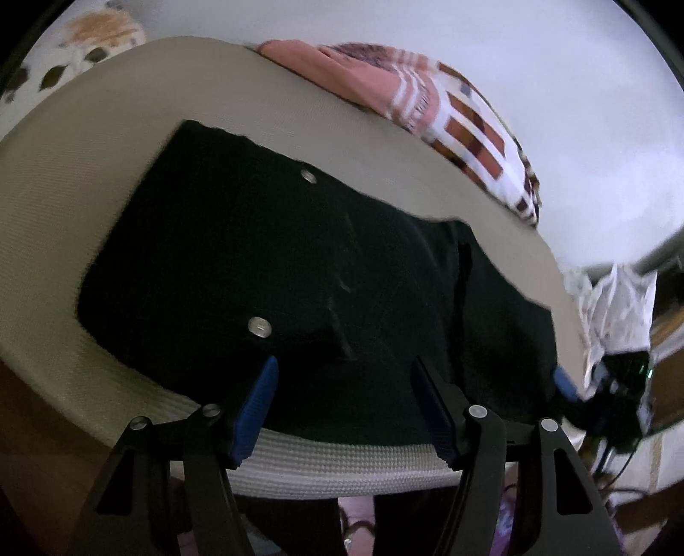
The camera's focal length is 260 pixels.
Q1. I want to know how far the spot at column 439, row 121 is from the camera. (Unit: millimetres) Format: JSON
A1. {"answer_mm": 357}

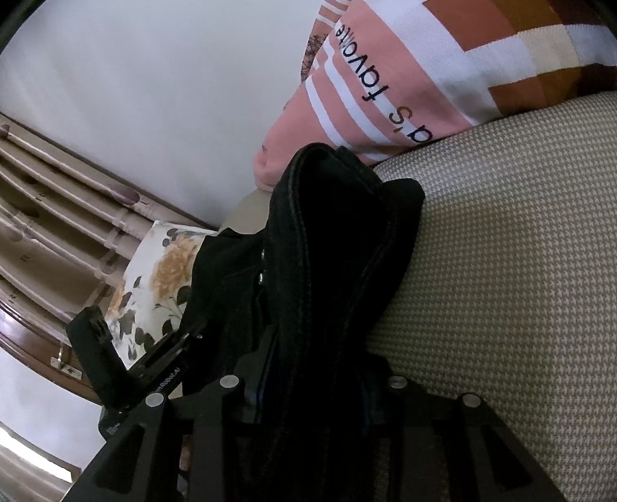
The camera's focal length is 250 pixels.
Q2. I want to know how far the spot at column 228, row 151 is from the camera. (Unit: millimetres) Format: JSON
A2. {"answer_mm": 600}

